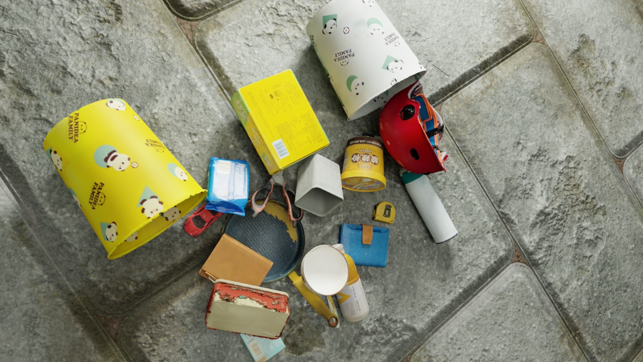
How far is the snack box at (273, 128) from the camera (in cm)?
110.3
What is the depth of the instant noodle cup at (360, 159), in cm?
116.7
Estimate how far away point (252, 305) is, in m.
0.934
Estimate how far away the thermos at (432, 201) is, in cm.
123.7
